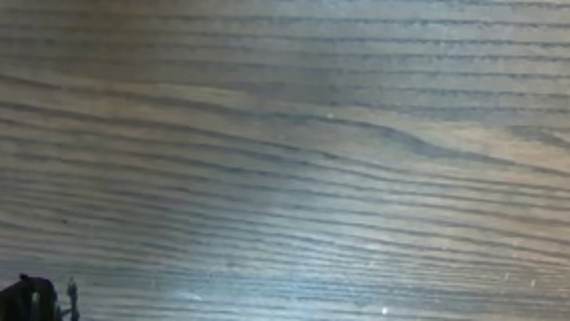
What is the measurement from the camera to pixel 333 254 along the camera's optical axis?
0.265 m

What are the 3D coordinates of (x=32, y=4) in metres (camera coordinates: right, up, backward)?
(-0.084, 0.053, -0.229)

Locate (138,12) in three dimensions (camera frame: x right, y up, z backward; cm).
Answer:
(-5.0, 5.2, -23.0)

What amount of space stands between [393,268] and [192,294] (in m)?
0.080

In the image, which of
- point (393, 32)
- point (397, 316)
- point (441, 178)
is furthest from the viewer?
point (397, 316)

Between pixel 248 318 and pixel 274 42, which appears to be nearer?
pixel 274 42

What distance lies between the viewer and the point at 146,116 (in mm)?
243

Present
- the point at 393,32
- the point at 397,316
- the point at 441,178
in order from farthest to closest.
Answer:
the point at 397,316 → the point at 441,178 → the point at 393,32

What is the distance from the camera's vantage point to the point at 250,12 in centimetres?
23.1

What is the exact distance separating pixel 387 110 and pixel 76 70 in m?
0.112

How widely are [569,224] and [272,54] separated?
143 mm

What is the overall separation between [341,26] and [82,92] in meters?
0.094

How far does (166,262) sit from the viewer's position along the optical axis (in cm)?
26.4

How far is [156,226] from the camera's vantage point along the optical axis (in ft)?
0.847

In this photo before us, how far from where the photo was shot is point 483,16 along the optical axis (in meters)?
0.233

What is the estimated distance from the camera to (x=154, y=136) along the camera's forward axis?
0.246 metres

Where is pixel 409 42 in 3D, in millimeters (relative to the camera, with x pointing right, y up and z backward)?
(47, 44, -236)

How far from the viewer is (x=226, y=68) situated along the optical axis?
238mm

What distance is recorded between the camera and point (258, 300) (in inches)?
10.65

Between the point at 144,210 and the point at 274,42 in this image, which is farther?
the point at 144,210

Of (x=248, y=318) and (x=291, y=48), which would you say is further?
(x=248, y=318)

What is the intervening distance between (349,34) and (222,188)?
0.247ft

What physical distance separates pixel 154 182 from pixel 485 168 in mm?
128
